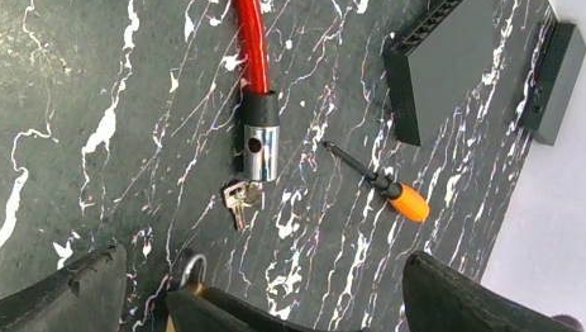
**Question:** Now determine: point (400, 314) or point (557, 165), which is farther from the camera?
**Answer:** point (557, 165)

**Question:** please estimate depth for point (417, 15)
Report lengths in mm.
**Answer:** approx. 515 mm

**Question:** Need depth of point (118, 77) from the camera. Report lengths in mm.
**Answer:** approx. 298 mm

**Question:** From this vantage point, how far off is point (365, 261)? Report lengths in mm.
**Answer:** approx. 562 mm

